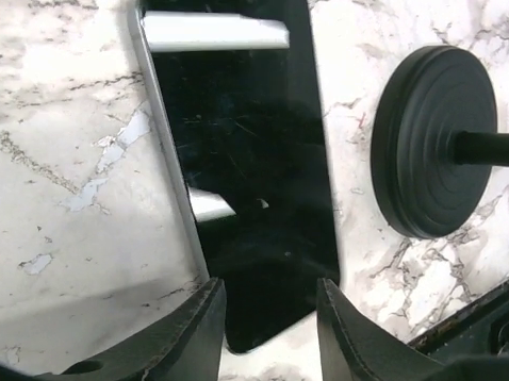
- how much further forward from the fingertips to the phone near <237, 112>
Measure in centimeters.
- Roughly 5.4 cm ahead of the tips.
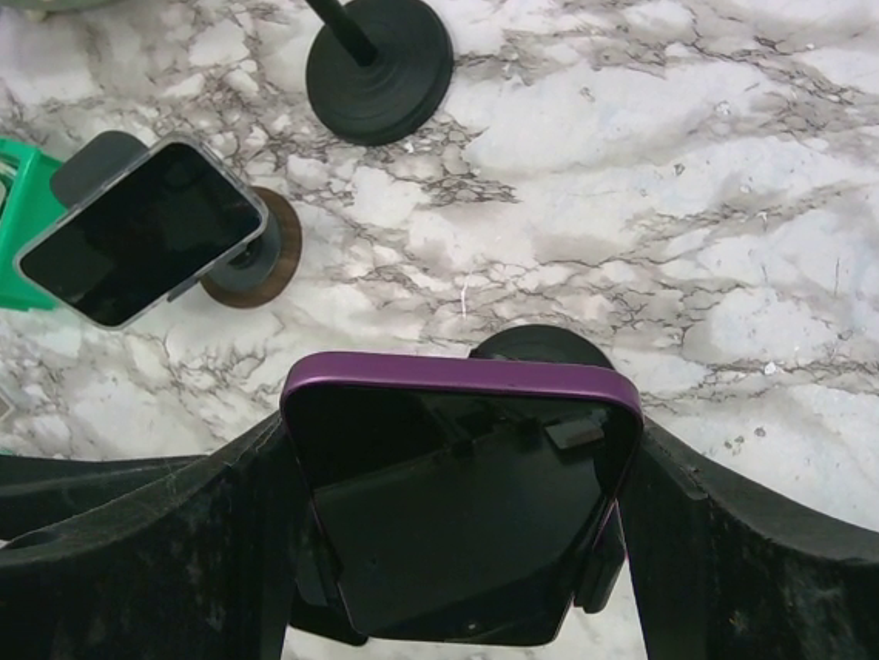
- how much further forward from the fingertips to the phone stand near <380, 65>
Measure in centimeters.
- Roughly 33.9 cm ahead of the tips.
